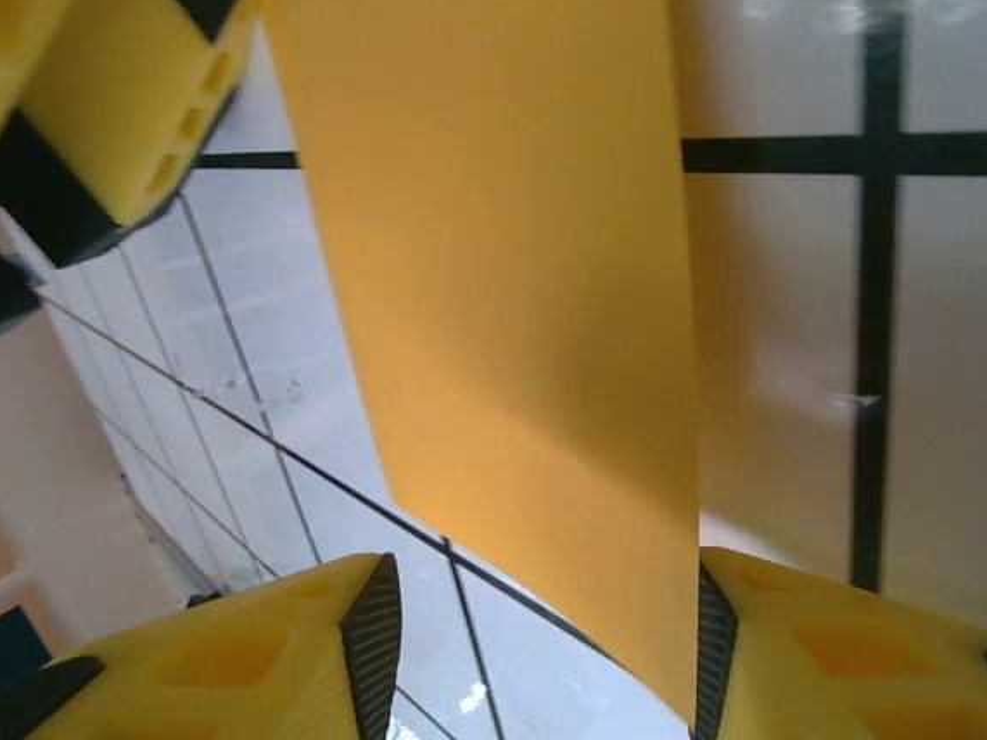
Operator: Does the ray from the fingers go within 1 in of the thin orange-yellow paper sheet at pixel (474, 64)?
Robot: No.
